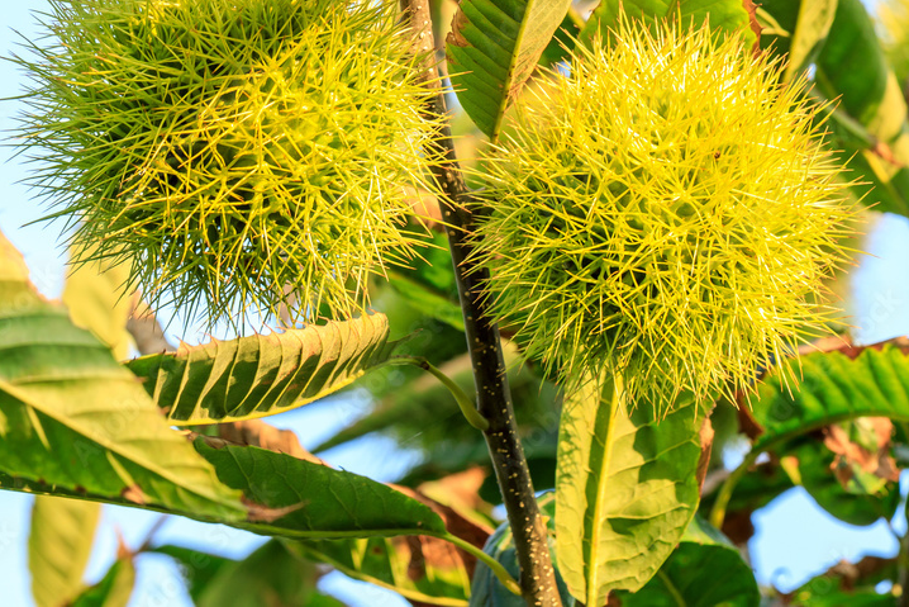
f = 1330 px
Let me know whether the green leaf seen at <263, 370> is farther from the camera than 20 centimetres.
yes
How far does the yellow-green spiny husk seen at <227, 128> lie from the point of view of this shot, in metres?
0.235 metres
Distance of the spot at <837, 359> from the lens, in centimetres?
30.8 centimetres
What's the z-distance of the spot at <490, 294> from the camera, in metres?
0.266 metres
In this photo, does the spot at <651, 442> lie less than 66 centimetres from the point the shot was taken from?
yes
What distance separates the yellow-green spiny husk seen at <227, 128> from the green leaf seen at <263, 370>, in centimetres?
5.2 centimetres
